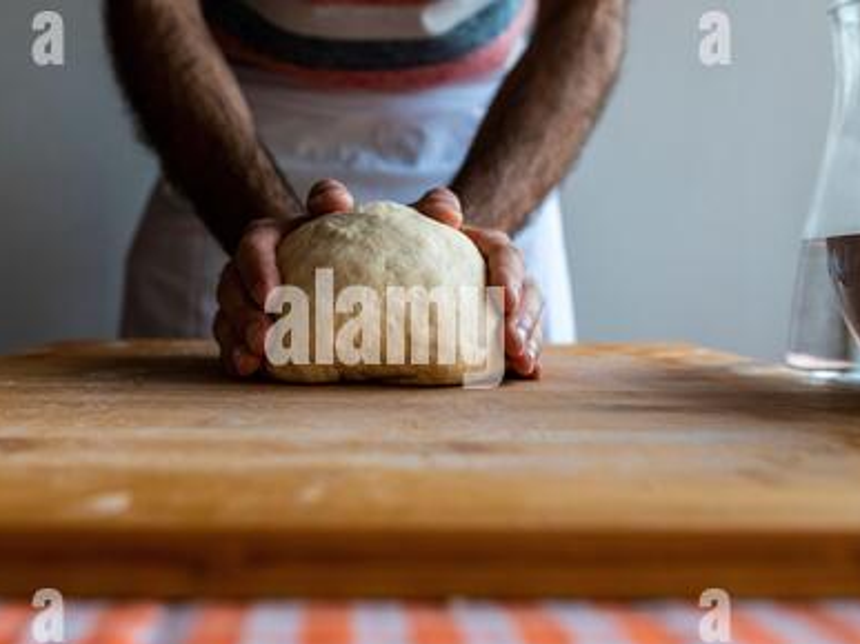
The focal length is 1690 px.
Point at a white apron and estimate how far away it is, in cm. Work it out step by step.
Position in the image: (350, 156)
Edge pixels: (136, 240), (554, 196)
Span in pixels = √((554 - 136)² + (240 - 196)²) = 420 px
Real span ≈ 35.7 cm
Depth = focal length · real span / span in pixels = 1690 · 35.7 / 420 = 143.7 cm
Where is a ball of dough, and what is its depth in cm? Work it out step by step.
Position in the image: (376, 269)
Edge pixels: (287, 236), (485, 351)
Span in pixels = √((485 - 287)² + (351 - 236)²) = 229 px
Real span ≈ 13.4 cm
Depth = focal length · real span / span in pixels = 1690 · 13.4 / 229 = 98.9 cm
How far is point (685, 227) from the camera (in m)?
1.806
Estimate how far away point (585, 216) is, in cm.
179.5
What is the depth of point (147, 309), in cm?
146.2
